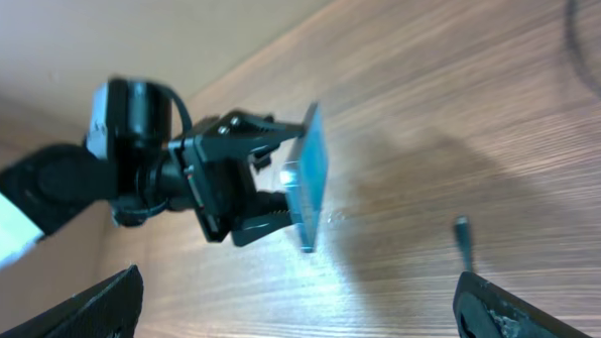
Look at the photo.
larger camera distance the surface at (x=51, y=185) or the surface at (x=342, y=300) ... the surface at (x=342, y=300)
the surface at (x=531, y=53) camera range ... 333 millimeters
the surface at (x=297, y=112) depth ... 534 millimeters
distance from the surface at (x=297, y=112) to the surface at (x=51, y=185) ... 358 millimeters
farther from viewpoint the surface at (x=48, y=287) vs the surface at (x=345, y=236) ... the surface at (x=48, y=287)
